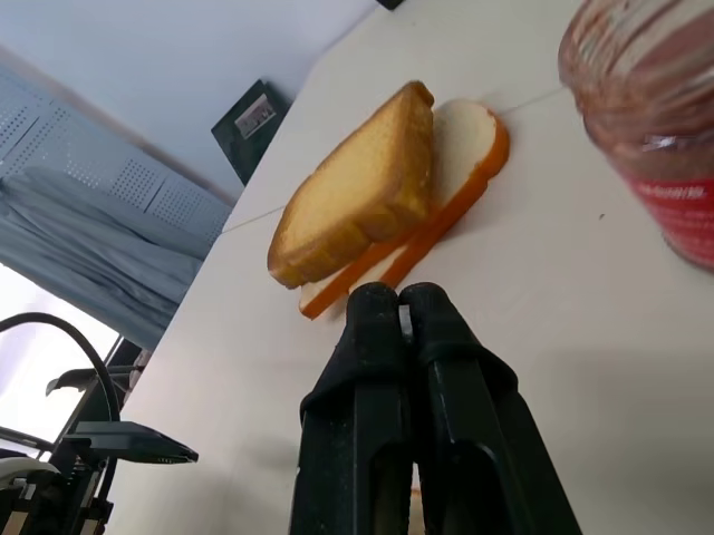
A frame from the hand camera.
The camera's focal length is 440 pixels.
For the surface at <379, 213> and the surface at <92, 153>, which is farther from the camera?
Between the surface at <379, 213> and the surface at <92, 153>, the one lying at greater depth is the surface at <92, 153>.
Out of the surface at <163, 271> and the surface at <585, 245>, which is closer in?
Between the surface at <163, 271> and the surface at <585, 245>, the one that comes first in depth is the surface at <585, 245>.
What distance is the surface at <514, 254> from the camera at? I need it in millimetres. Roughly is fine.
Measured from the camera, the surface at <514, 254> is 197 millimetres away.
